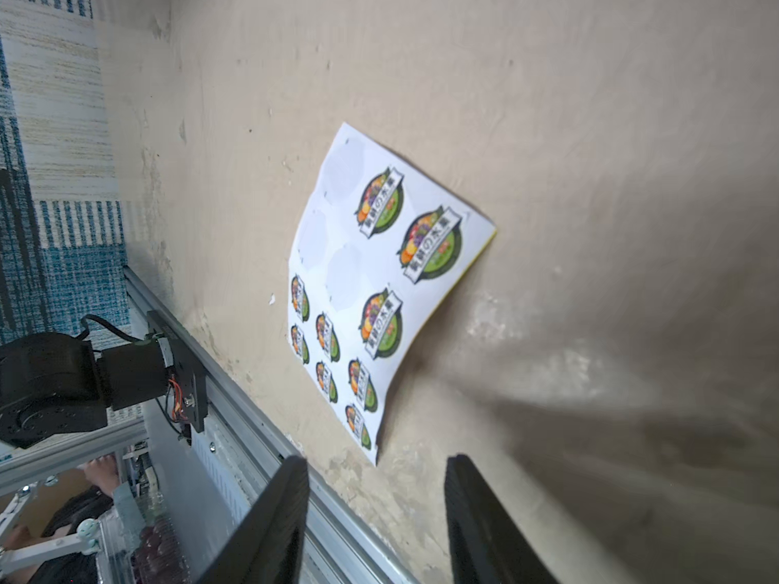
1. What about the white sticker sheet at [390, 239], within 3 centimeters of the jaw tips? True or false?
False
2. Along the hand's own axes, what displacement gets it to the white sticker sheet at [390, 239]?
Right 0.4 centimeters / up 4.7 centimeters / forward 5.0 centimeters
